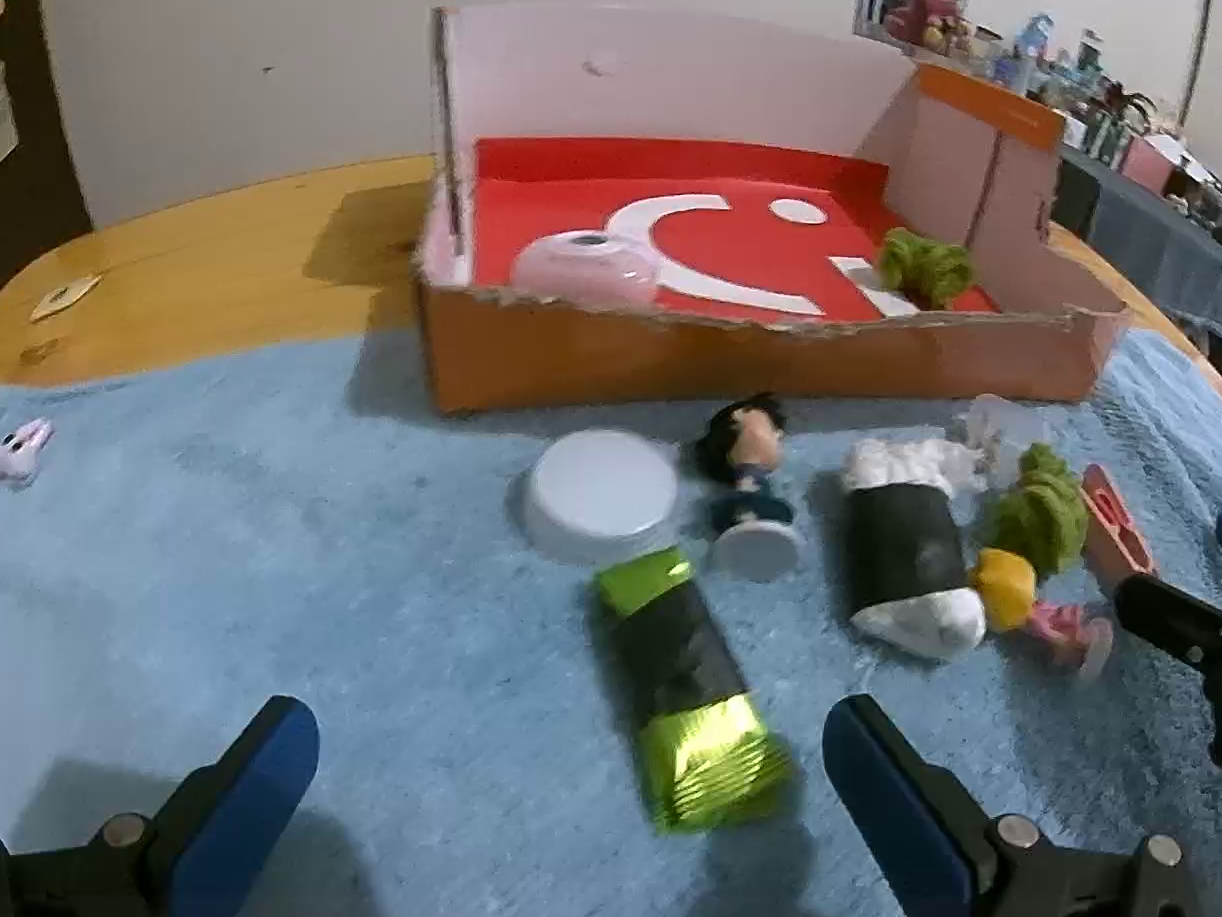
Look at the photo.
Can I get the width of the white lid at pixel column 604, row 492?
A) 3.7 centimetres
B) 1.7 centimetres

A)

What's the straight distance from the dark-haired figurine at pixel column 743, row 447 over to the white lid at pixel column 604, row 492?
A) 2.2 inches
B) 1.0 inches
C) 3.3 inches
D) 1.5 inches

D)

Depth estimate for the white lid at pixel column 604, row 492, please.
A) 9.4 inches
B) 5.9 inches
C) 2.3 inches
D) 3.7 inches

B)

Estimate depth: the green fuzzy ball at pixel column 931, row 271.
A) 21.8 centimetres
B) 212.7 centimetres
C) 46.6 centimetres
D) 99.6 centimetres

A)

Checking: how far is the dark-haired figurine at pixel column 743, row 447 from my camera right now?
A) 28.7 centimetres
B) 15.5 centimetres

B)

